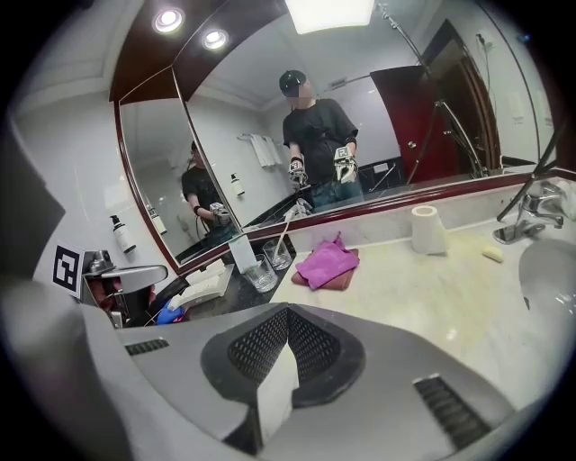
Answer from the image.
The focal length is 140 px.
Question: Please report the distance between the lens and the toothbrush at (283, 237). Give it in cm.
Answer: about 50.4 centimetres

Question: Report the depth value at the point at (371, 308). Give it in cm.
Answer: about 21.9 centimetres

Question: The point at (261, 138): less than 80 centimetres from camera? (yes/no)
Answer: no

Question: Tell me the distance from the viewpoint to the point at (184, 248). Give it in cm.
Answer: about 146.5 centimetres

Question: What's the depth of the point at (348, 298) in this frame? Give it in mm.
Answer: about 262 millimetres

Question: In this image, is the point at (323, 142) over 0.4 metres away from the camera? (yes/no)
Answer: yes

